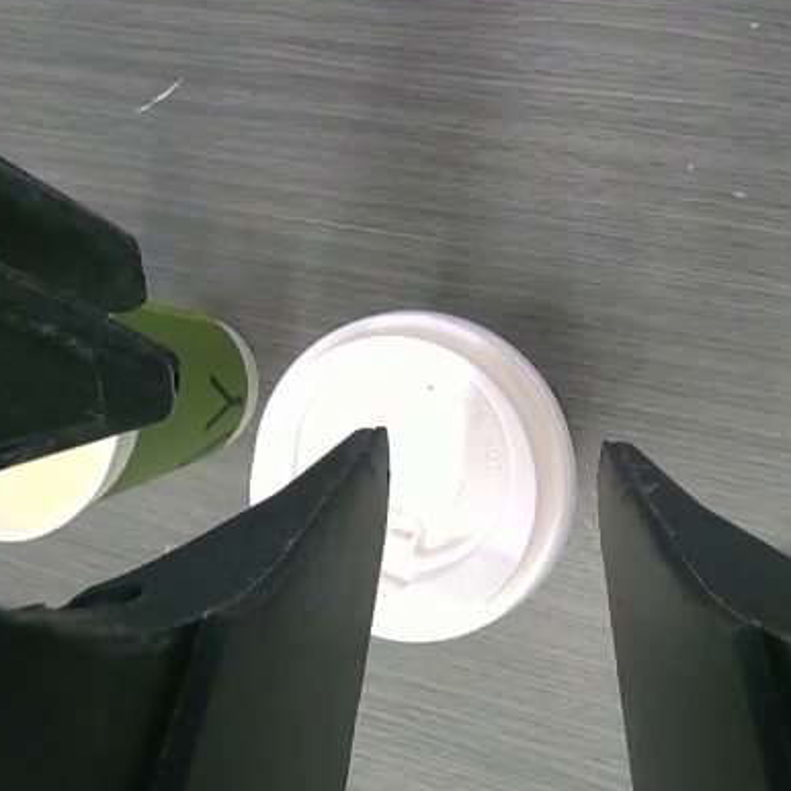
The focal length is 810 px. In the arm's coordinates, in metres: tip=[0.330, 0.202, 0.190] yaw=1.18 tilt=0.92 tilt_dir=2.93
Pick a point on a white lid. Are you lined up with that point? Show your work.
White lid: at (482, 455)
Going straight down, the gripper lands at: (544, 440)
Error right in the image: about -0.016 m
Error up in the image: about -0.004 m
Image right, in the arm's axes = (cos(yaw), sin(yaw)) = (cos(1.18), sin(1.18)) = (0.381, 0.925)
Image up, in the arm's axes = (-sin(yaw), cos(yaw)) = (-0.925, 0.381)
Move = error right * image right + error up * image up = -0.016 * (0.381, 0.925) + (-0.004) * (-0.925, 0.381) = (-0.002, -0.016) m
Goal = tip + move = (0.330, 0.202) + (-0.002, -0.016) = (0.328, 0.186) m
Length of the move = sqrt((-0.002)^2 + (-0.016)^2) = 0.016 m
Lined up (within 0.02 m)? 0.016 < 0.02, so yes
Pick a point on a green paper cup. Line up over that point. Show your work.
Green paper cup: at (21, 503)
Going straight down, the gripper lands at: (544, 440)
Error right in the image: about -0.172 m
Error up in the image: about -0.024 m
Image right, in the arm's axes = (cos(yaw), sin(yaw)) = (cos(1.18), sin(1.18)) = (0.381, 0.925)
Image up, in the arm's axes = (-sin(yaw), cos(yaw)) = (-0.925, 0.381)
Move = error right * image right + error up * image up = -0.172 * (0.381, 0.925) + (-0.024) * (-0.925, 0.381) = (-0.043, -0.168) m
Goal = tip + move = (0.330, 0.202) + (-0.043, -0.168) = (0.287, 0.034) m
Length of the move = sqrt((-0.043)^2 + (-0.168)^2) = 0.173 m
Lined up before the move (within 0.02 m)? 0.173 >= 0.02, so no
